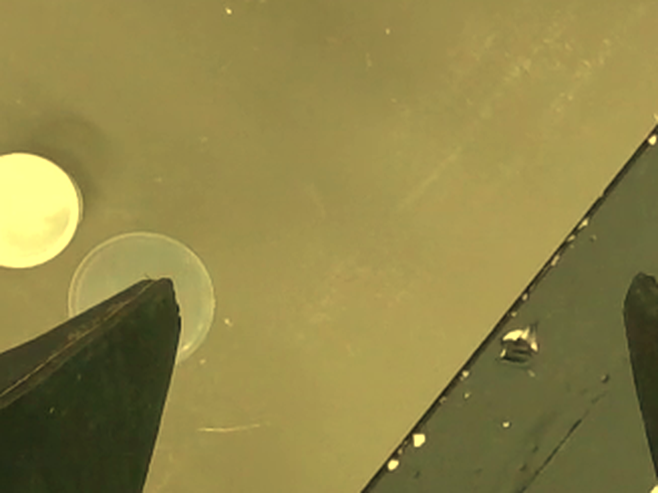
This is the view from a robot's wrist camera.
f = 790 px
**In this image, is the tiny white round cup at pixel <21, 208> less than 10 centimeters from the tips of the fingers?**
No

